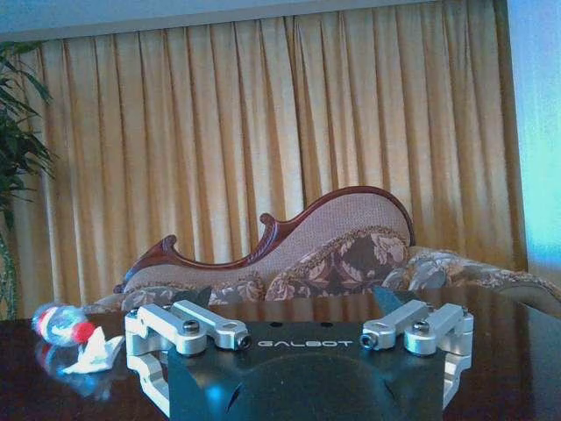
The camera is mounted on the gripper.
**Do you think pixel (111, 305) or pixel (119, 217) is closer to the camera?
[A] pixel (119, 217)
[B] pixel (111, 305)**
B

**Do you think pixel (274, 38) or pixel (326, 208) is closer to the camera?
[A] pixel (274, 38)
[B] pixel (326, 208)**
B

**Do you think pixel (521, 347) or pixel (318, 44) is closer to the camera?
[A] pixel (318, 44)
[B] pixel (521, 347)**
B

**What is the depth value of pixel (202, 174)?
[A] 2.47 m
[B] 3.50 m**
A

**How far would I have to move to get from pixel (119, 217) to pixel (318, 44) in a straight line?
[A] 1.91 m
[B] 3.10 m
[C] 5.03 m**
A

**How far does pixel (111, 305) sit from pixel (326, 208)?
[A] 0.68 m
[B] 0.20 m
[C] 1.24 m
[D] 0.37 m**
C

